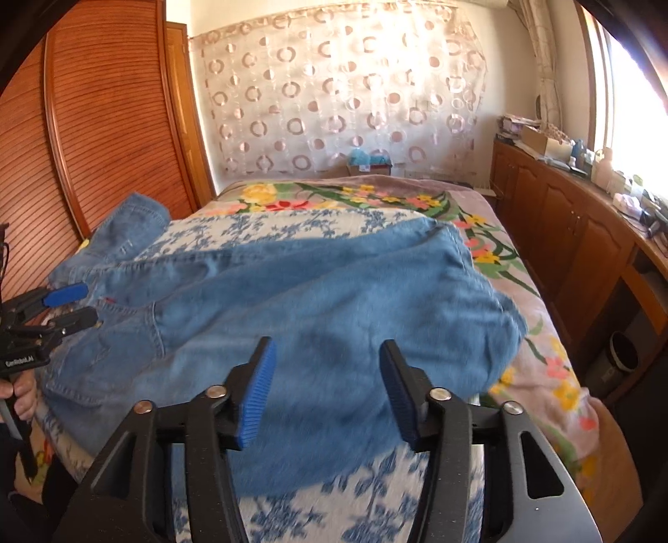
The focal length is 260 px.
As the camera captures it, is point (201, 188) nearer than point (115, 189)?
No

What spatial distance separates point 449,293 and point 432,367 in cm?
7.8

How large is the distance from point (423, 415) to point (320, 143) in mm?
2101

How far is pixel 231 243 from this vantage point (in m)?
0.373

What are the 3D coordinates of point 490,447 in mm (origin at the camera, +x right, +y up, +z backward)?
(52, -54, -56)

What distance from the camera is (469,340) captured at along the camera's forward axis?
0.570 feet

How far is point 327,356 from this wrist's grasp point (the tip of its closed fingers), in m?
0.048

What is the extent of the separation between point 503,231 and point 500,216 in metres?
1.040

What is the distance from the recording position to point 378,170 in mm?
1728

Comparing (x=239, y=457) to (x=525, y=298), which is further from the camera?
(x=525, y=298)

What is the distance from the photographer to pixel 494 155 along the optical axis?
61.89 inches

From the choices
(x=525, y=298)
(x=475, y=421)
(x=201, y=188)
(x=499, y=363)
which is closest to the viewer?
(x=475, y=421)

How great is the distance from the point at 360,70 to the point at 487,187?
4.525ft

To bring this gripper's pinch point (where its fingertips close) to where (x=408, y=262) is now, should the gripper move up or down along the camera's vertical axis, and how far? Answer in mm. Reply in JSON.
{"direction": "up", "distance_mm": 50}

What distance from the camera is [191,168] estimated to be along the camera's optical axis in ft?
4.024

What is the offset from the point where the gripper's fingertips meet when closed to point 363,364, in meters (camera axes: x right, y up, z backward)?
(0.023, -0.023, -0.038)

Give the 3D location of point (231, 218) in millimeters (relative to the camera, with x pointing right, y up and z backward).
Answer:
(-176, 107, -442)

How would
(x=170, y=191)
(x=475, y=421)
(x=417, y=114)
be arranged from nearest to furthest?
(x=475, y=421) < (x=170, y=191) < (x=417, y=114)

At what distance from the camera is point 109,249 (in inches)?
13.17

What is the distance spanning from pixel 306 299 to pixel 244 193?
1244 millimetres

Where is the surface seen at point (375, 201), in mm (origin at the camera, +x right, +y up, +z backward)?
(219, 344, -1120)

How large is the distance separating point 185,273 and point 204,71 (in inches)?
91.35

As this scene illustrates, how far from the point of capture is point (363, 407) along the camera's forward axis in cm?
14.1

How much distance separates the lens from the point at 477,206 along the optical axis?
3.379 feet

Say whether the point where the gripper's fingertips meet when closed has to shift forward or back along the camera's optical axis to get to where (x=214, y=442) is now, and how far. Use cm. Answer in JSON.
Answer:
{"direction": "back", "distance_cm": 7.7}

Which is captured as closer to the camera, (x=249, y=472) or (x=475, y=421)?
(x=475, y=421)

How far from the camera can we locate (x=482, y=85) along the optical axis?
1.252m
